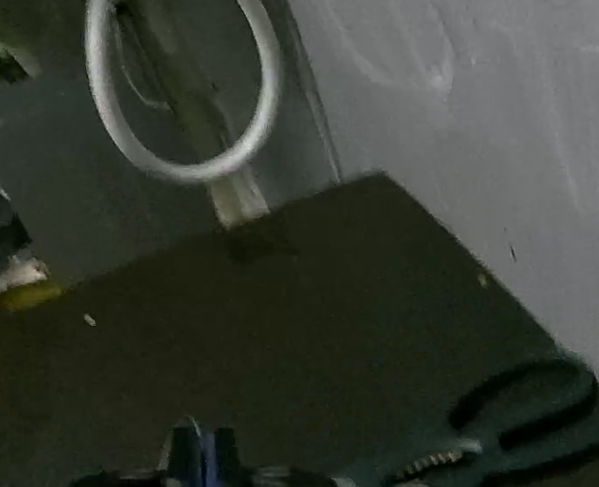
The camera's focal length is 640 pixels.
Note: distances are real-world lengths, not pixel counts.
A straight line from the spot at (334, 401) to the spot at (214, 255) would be 190mm long.
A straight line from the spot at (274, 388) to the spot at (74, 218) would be 894mm long.
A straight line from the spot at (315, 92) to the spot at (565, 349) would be 460mm long.
